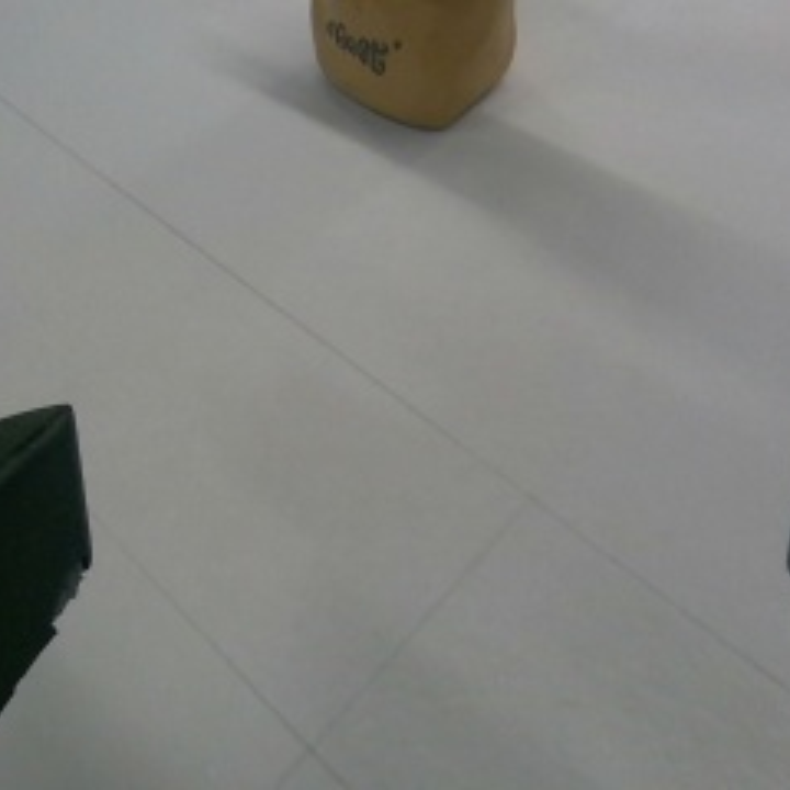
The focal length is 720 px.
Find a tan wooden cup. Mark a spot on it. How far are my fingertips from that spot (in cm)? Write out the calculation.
Where the fingertips would meet: at (427, 435), depth ≈ 11.2 cm
Tan wooden cup: at (413, 54), depth ≈ 26.5 cm
Ahead = object depth - fingertip depth = 26.5 - 11.2 = 15.3 cm
Right of the fingertips ≈ 0.7 cm
Down from the fingertips ≈ -13.3 cm
Total distance = √(ahead² + right² + down²) = √(15.3² + 0.7² + (-13.3)²) = 20.3 cm
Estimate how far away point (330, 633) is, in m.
0.197
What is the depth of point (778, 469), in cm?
21.2
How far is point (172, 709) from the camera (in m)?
0.190
